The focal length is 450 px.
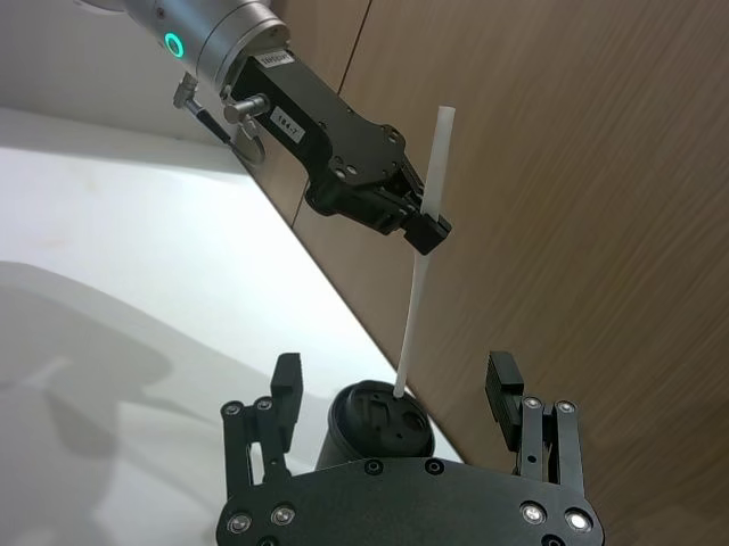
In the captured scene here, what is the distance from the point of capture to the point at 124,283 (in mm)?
511

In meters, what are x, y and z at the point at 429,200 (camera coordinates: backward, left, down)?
(-0.251, -0.035, -0.041)

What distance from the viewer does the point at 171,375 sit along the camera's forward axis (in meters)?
0.44

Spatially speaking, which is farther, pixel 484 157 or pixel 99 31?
pixel 99 31

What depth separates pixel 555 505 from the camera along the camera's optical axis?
108mm

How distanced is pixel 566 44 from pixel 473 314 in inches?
10.80

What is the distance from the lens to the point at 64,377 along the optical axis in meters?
0.39

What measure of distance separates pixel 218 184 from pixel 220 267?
0.25 metres

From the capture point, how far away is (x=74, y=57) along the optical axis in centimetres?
73.8

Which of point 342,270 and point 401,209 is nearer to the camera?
point 401,209

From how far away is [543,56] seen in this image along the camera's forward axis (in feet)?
1.37

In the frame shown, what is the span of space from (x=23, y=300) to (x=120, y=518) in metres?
0.25

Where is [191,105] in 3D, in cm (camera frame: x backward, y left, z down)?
(-28.2, 11.1, -10.7)

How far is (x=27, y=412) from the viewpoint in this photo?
1.171 feet

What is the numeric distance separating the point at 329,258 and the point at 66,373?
1.285 ft

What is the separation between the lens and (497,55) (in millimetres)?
460

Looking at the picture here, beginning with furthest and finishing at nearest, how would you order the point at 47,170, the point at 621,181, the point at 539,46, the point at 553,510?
the point at 47,170, the point at 539,46, the point at 621,181, the point at 553,510

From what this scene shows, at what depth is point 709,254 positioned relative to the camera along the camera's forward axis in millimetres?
319

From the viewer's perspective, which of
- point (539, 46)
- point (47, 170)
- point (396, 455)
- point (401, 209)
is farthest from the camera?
point (47, 170)

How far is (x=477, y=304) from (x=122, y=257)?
427mm

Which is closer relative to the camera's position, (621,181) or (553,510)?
(553,510)

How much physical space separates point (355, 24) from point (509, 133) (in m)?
0.34

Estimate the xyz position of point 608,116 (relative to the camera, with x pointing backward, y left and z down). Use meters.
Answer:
(-0.374, -0.204, -0.132)
